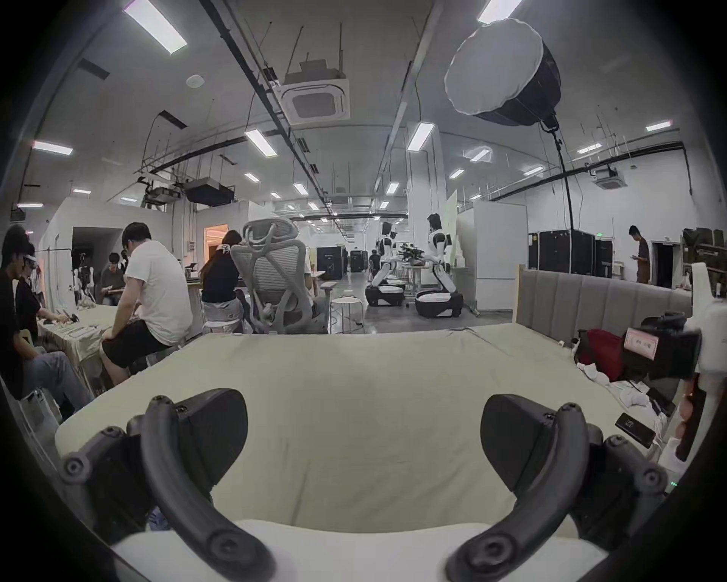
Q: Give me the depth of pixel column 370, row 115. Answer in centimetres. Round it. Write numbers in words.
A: four hundred sixty-nine centimetres
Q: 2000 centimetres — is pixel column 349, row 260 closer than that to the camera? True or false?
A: true
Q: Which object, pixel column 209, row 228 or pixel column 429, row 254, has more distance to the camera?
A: pixel column 209, row 228
